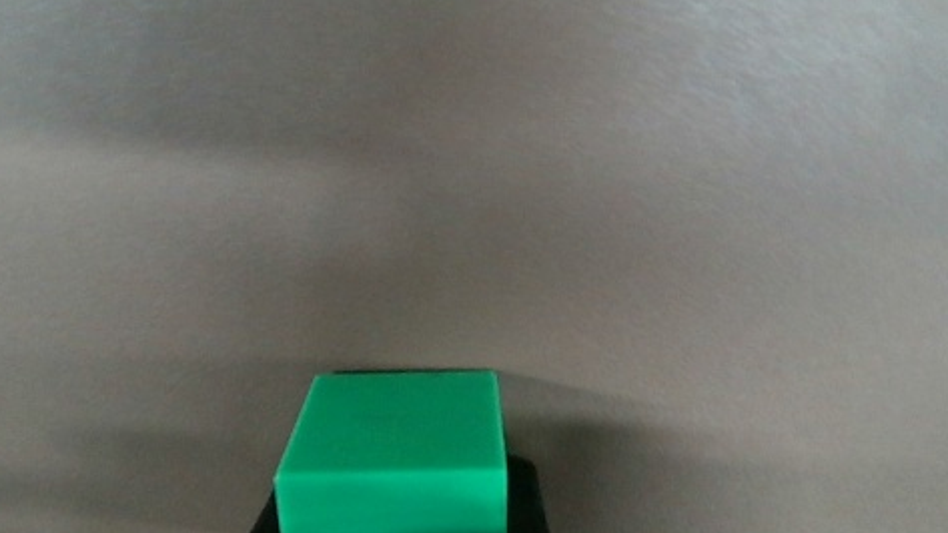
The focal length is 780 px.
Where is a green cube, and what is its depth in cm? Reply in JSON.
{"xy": [395, 467], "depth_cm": 11.7}
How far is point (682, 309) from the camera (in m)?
0.141
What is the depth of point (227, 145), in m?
0.140
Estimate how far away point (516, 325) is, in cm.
14.5
